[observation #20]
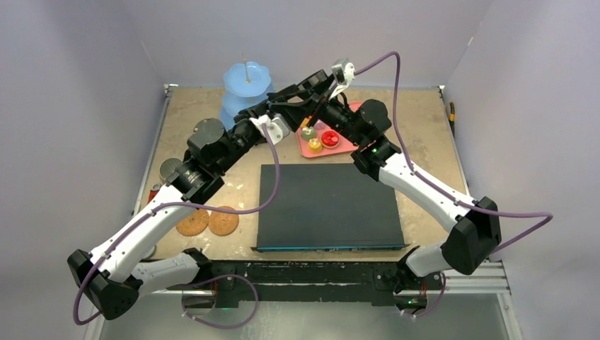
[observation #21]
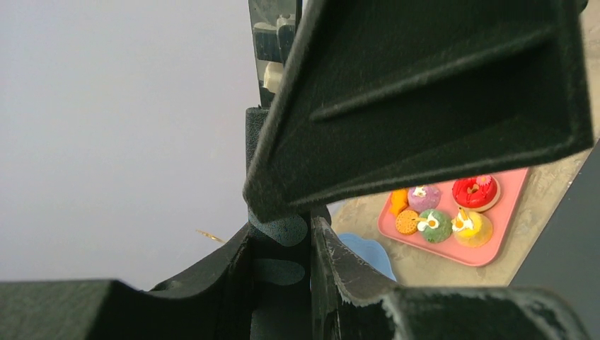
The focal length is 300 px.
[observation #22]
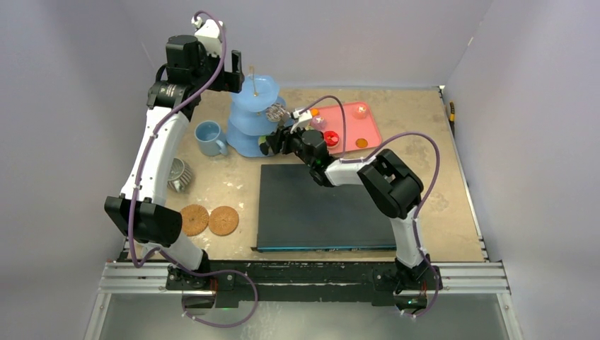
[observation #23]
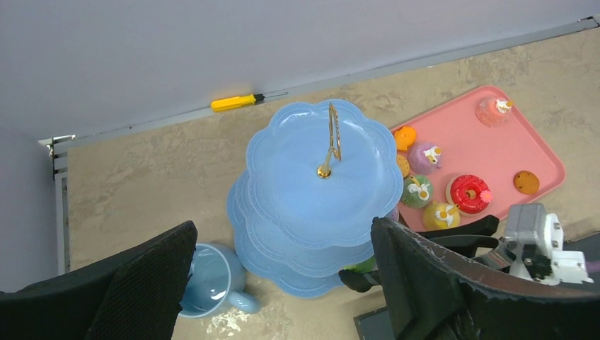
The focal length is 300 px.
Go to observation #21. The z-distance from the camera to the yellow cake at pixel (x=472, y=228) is 17 inches.
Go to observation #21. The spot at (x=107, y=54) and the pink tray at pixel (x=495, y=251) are 26 inches apart.
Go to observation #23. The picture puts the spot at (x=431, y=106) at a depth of 23 inches.
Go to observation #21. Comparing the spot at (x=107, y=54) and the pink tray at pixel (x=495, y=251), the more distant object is the spot at (x=107, y=54).
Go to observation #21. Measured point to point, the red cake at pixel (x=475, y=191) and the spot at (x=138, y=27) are 23 inches apart.
